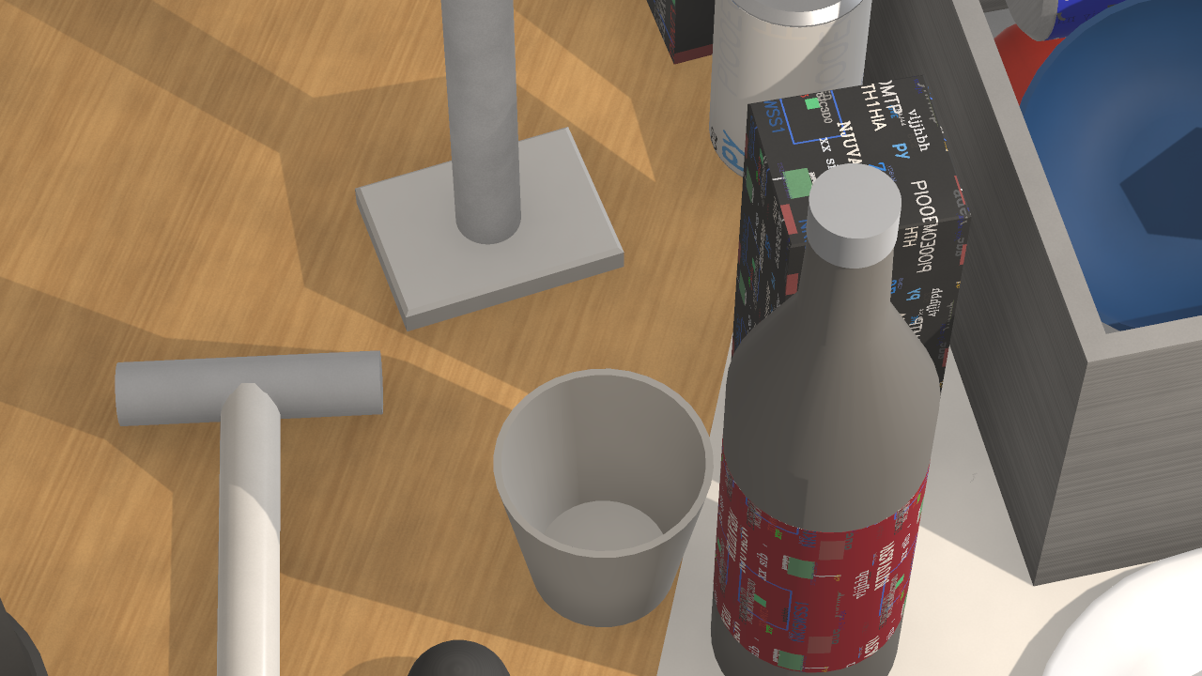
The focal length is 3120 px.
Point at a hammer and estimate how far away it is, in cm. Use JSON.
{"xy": [249, 465], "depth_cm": 127.8}
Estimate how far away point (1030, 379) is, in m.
1.217
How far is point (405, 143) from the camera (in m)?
1.399
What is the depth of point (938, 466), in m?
1.307
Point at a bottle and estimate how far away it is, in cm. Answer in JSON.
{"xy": [824, 454], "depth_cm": 108.1}
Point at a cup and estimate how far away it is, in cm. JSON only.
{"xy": [603, 490], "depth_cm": 128.9}
